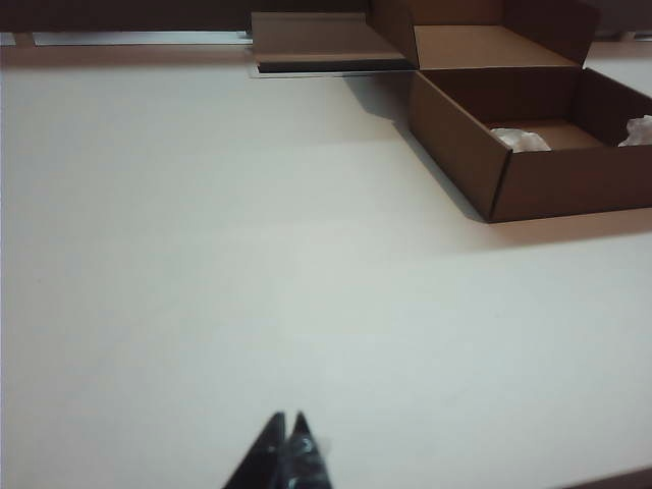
Question: Is point (367, 337) less than 40 centimeters out from the lens?
(A) Yes (B) No
Answer: A

Question: Work out whether point (272, 86) or the paper box at (530, 183) is the more distant one.
(A) the paper box at (530, 183) (B) point (272, 86)
Answer: B

Question: How do point (569, 168) and point (100, 79) compare, which is closer to the camera?
(A) point (569, 168) (B) point (100, 79)
Answer: A

Question: the depth at point (557, 203)?
(A) 24.3 centimeters (B) 37.1 centimeters
Answer: B

Question: does point (429, 360) exceed 10 centimeters in distance from the camera
(A) Yes (B) No
Answer: A

Question: how far is the paper box at (530, 183) from point (59, 226) in real life
(A) 23.3 centimeters (B) 34.9 centimeters
Answer: B

Question: Let me know the depth of point (59, 226).
(A) 33.7 centimeters (B) 17.0 centimeters (C) 66.9 centimeters (D) 8.5 centimeters
Answer: A

